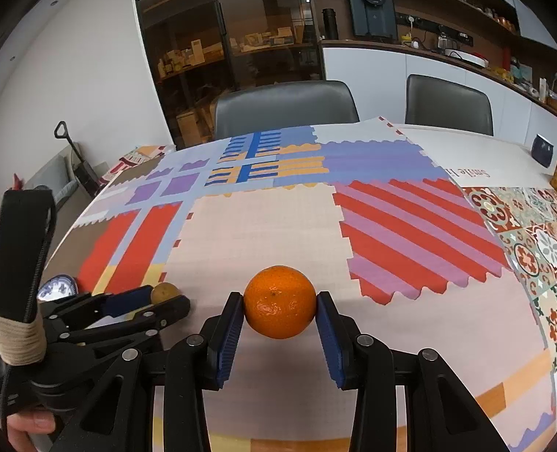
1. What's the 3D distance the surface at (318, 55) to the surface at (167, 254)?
1057 millimeters.
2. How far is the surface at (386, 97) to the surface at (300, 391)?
1101 millimeters.
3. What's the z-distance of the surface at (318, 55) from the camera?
818 millimeters.
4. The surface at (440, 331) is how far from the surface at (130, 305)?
248 millimeters.
